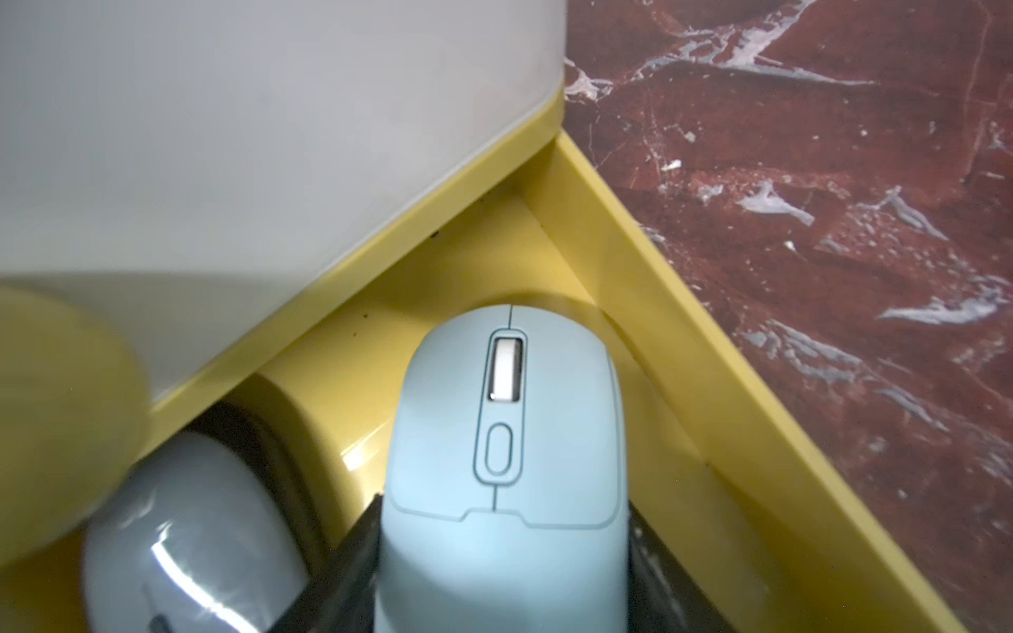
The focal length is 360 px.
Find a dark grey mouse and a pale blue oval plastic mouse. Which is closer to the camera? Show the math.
Dark grey mouse: at (191, 552), depth ~ 9.7 cm
Pale blue oval plastic mouse: at (504, 519), depth ~ 7.5 cm
Depths: 7.5 < 9.7
Closer to the camera: pale blue oval plastic mouse
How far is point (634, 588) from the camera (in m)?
0.080
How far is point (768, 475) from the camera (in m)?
0.083
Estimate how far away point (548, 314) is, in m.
0.101
